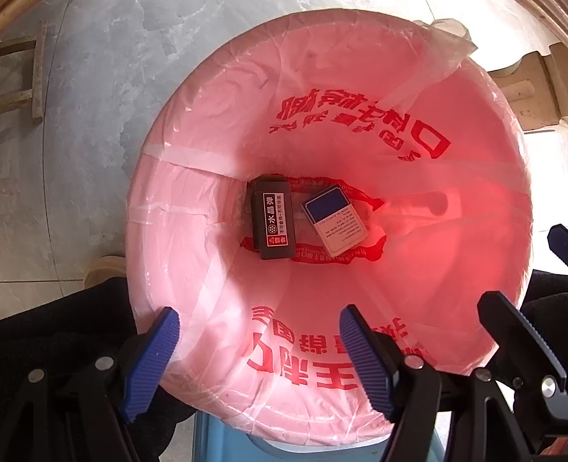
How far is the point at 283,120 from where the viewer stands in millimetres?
196

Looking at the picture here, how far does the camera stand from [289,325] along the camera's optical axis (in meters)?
0.234

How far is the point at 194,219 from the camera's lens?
15.5cm

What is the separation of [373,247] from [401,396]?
279 mm

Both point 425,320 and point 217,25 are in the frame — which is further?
point 217,25

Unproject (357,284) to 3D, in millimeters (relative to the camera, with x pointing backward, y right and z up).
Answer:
(-302, 88, -62)

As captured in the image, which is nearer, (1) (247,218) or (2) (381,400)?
(2) (381,400)

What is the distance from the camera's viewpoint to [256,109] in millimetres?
150

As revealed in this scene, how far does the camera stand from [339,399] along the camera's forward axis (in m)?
0.160

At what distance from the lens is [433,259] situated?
0.227m

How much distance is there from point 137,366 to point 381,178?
29.4 centimetres

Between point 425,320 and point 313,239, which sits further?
point 313,239

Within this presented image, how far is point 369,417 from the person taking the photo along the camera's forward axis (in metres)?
0.142

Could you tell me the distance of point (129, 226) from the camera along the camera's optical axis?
0.099 metres

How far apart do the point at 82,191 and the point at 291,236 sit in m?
0.351

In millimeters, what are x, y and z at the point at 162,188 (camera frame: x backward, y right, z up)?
(-106, -53, 19)

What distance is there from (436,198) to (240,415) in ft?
0.791

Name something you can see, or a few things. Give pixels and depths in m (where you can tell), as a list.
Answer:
- grey floor (99, 49): 0.303 m
- blue-and-white box (335, 221): 0.350 m
- wooden stool (4, 105)
- pink bag (197, 148): 0.123 m
- white label (273, 217): 0.333 m
